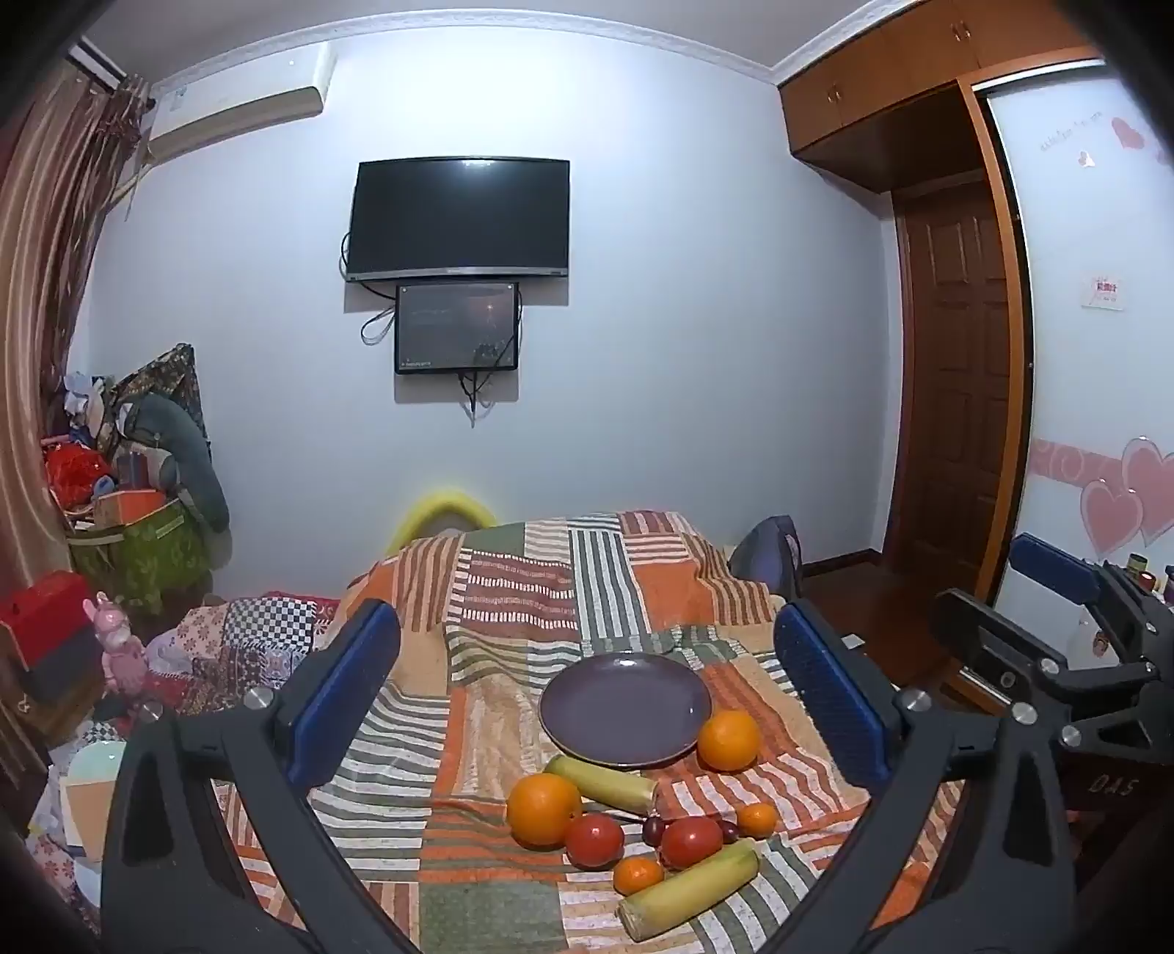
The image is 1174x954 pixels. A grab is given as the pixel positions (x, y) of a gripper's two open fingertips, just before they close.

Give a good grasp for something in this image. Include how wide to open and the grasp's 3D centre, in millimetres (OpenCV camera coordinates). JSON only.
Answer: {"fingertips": [[688, 751], [765, 742]], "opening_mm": 79, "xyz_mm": [136, 268, 368]}

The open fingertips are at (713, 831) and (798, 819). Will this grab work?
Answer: No

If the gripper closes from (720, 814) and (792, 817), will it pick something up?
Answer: Yes

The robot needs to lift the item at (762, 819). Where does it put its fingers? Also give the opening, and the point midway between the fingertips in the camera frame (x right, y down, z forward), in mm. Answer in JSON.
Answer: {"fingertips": [[725, 816], [787, 818]], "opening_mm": 54, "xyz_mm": [138, 284, 273]}

